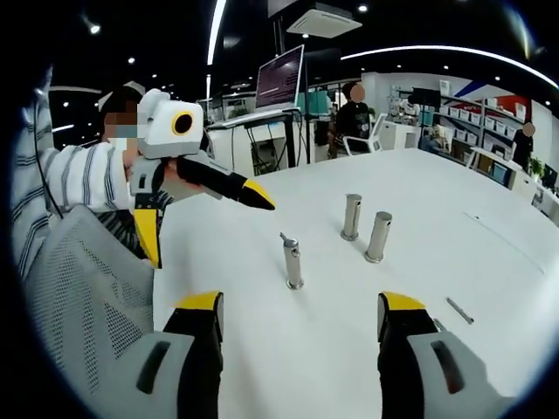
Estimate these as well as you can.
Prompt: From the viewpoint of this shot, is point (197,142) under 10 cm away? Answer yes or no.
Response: no

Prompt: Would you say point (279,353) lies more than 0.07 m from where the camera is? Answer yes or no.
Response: yes

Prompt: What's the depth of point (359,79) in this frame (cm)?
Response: approx. 460.3 cm

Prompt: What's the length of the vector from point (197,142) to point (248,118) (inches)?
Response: approx. 13.2 in

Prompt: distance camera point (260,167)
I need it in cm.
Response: approx. 245.9 cm

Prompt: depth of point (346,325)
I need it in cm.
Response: approx. 15.1 cm

